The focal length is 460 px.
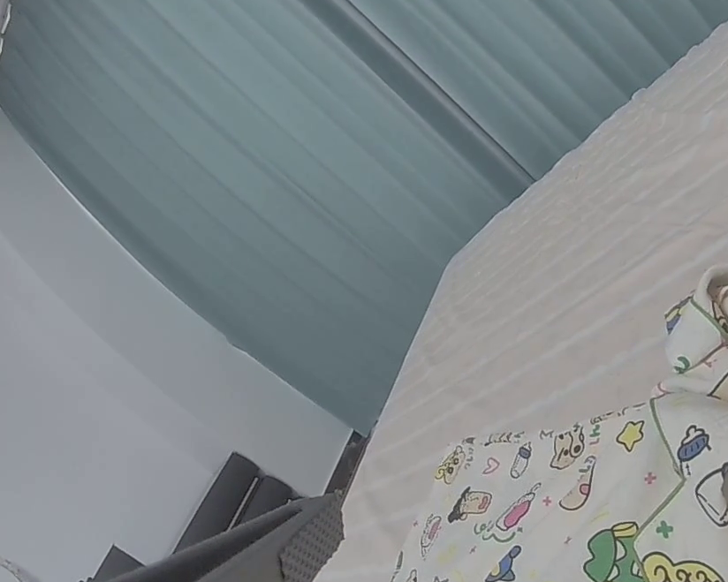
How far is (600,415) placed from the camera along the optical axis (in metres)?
0.353

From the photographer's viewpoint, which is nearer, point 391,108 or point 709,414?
point 709,414

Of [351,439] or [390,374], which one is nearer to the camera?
[390,374]

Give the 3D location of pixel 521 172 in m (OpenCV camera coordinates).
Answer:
(0.506, -0.397, 1.429)

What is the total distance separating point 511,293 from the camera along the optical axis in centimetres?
76.6

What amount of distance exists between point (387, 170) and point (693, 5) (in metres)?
1.152

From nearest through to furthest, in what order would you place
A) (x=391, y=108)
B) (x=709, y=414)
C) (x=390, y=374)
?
1. (x=709, y=414)
2. (x=391, y=108)
3. (x=390, y=374)

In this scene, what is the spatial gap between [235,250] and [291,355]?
1.908 ft

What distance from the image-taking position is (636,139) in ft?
2.381

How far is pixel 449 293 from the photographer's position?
3.822ft

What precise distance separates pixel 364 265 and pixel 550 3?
1191 mm

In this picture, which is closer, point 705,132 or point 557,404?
point 557,404

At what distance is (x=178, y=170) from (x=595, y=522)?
2099 mm

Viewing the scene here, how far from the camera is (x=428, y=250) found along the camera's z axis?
1.745m

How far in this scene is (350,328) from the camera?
6.968 feet

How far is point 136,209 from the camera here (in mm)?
2221

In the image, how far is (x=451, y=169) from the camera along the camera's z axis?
152.7cm

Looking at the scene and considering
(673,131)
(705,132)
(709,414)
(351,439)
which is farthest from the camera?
(351,439)

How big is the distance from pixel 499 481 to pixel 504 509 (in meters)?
0.041

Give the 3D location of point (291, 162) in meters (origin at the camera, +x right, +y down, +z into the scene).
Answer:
(-0.288, -0.479, 1.777)

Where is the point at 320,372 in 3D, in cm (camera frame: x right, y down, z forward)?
(-22.4, 39.9, 235.4)

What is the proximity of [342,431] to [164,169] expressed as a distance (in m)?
1.540

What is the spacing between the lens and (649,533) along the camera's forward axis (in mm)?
176
